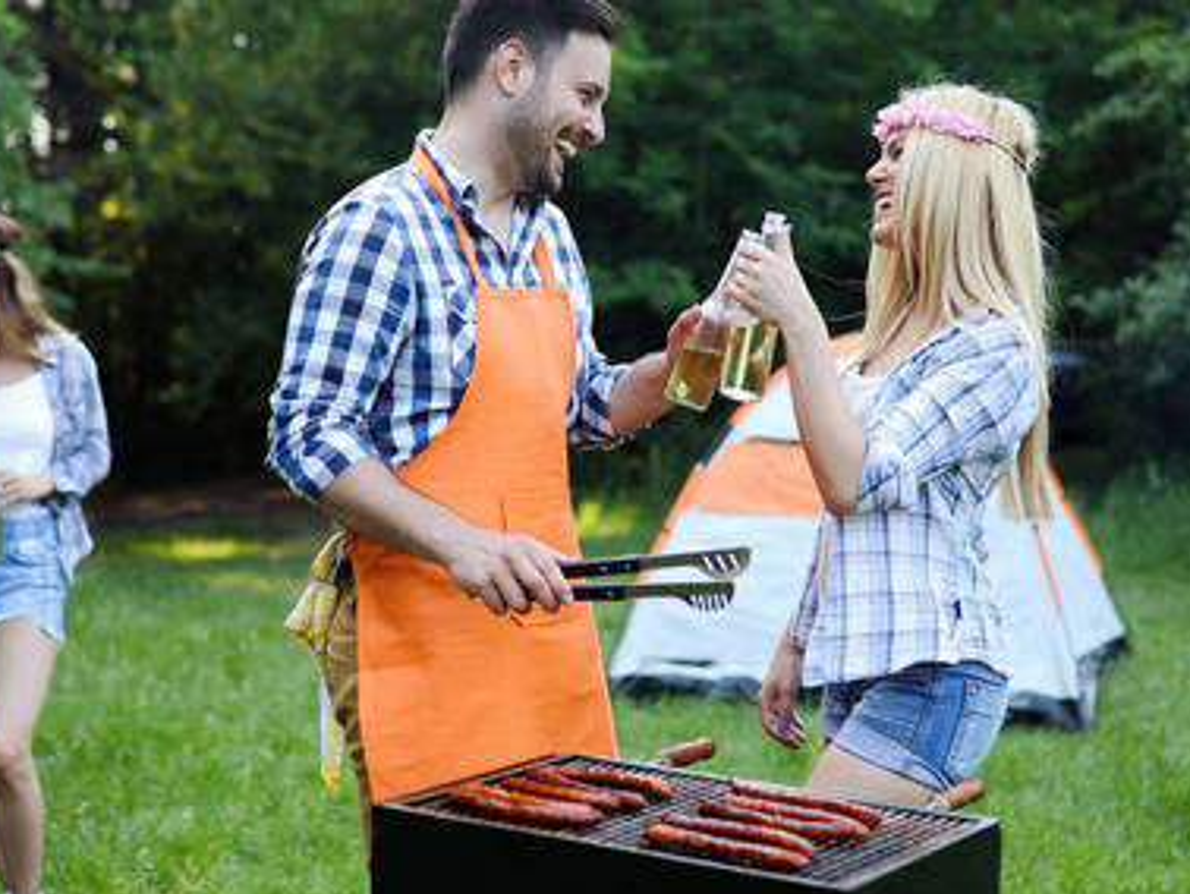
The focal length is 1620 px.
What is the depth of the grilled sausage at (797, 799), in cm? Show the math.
Endpoints: (731, 782), (883, 820)
Real size ≈ 23.2 cm
Apparent size = √((883 − 731)² + (820 − 782)²) = 157 px
Depth = focal length × real size / apparent size = 1620 × 23.2 / 157 = 239.4 cm
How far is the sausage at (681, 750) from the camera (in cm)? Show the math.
Endpoints: (655, 763), (717, 744)
Real size ≈ 11.0 cm
Apparent size = √((717 − 655)² + (763 − 744)²) = 65 px
Depth = focal length × real size / apparent size = 1620 × 11.0 / 65 = 274.2 cm
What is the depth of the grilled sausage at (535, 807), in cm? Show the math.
Endpoints: (447, 791), (601, 821)
Real size ≈ 22.3 cm
Apparent size = √((601 − 447)² + (821 − 791)²) = 157 px
Depth = focal length × real size / apparent size = 1620 × 22.3 / 157 = 230.1 cm
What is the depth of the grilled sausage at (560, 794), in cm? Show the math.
Endpoints: (499, 783), (618, 802)
Real size ≈ 18.0 cm
Apparent size = √((618 − 499)² + (802 − 783)²) = 121 px
Depth = focal length × real size / apparent size = 1620 × 18.0 / 121 = 241.0 cm
